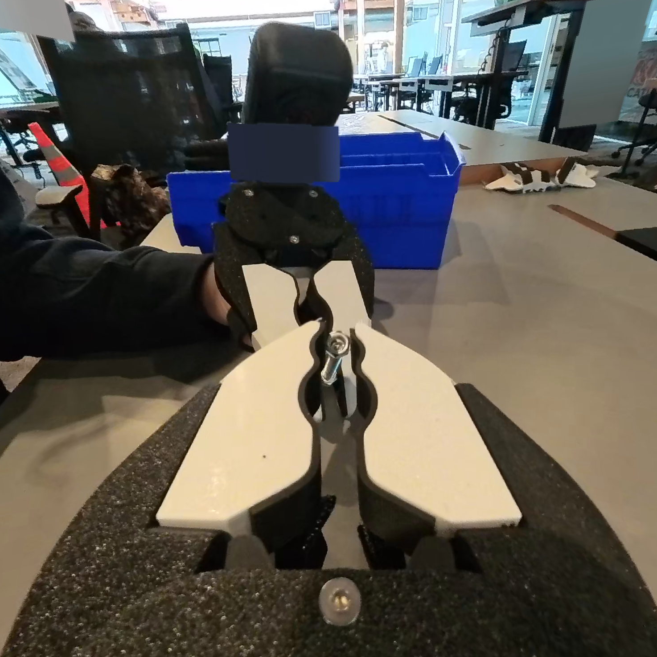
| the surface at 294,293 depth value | 20.0 centimeters |
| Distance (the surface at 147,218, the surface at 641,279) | 118.4 centimeters |
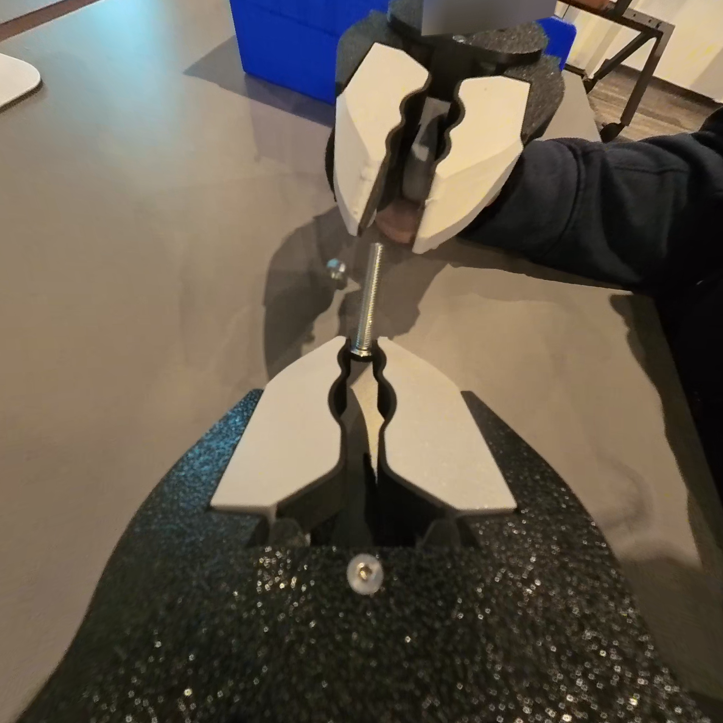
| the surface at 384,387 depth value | 10.3 centimeters |
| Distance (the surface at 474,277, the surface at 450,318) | 4.9 centimeters |
